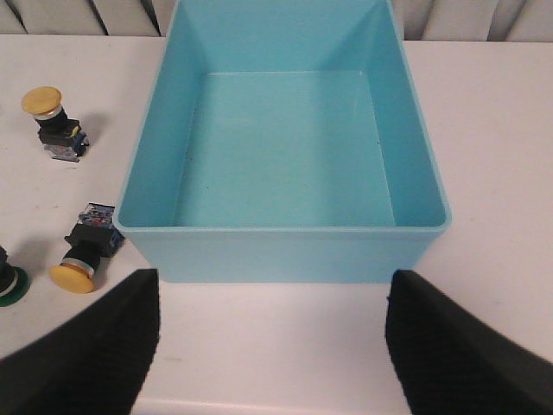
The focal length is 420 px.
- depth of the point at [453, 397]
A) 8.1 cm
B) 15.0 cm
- A) 8.1 cm
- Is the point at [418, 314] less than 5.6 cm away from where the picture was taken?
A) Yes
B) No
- B) No
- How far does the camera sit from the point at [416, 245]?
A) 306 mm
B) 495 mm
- A) 306 mm
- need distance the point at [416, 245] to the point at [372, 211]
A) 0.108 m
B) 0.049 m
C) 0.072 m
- A) 0.108 m
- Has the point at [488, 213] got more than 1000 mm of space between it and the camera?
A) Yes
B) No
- B) No
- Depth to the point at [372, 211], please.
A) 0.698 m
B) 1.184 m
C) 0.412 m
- C) 0.412 m
